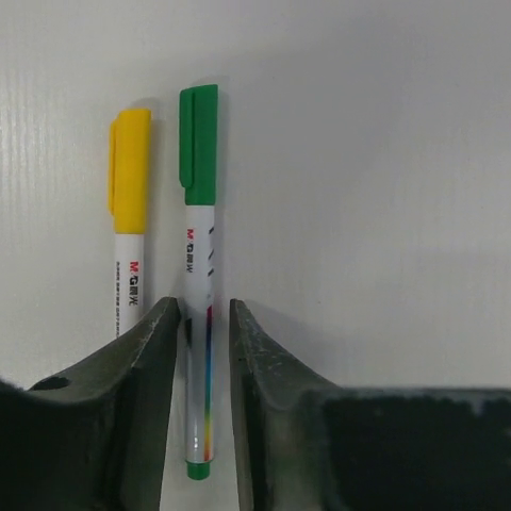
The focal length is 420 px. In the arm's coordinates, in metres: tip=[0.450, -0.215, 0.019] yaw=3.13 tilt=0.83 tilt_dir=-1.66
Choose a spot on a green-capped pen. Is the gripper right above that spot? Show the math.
Green-capped pen: pixel (198, 245)
Spot straight below the gripper: (222, 308)
Error right in the image ≈ -0.009 m
Error up in the image ≈ 0.023 m
Image right, in the arm's axes = (cos(yaw), sin(yaw)) = (cos(3.13), sin(3.13)) = (-1.000, 0.012)
Image up, in the arm's axes = (-sin(yaw), cos(yaw)) = (-0.012, -1.000)
Move = error right · image right + error up · image up = -0.009 · (-1.000, 0.012) + 0.023 · (-0.012, -1.000) = (0.009, -0.023) m
Target = tip + move = (0.450, -0.215) + (0.009, -0.023) = (0.459, -0.238) m
Distance to move = √(0.009² + (-0.023)²) = 0.025 m
Lined up (within 0.02 m)? 0.025 ≥ 0.02, so no
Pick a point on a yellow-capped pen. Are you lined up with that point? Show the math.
Yellow-capped pen: pixel (131, 267)
Spot straight below the gripper: (222, 308)
Error right in the image ≈ -0.032 m
Error up in the image ≈ 0.016 m
Image right, in the arm's axes = (cos(yaw), sin(yaw)) = (cos(3.13), sin(3.13)) = (-1.000, 0.012)
Image up, in the arm's axes = (-sin(yaw), cos(yaw)) = (-0.012, -1.000)
Move = error right · image right + error up · image up = -0.032 · (-1.000, 0.012) + 0.016 · (-0.012, -1.000) = (0.032, -0.016) m
Target = tip + move = (0.450, -0.215) + (0.032, -0.016) = (0.482, -0.231) m
Distance to move = √(0.032² + (-0.016)²) = 0.036 m
Lined up (within 0.02 m)? 0.036 ≥ 0.02, so no
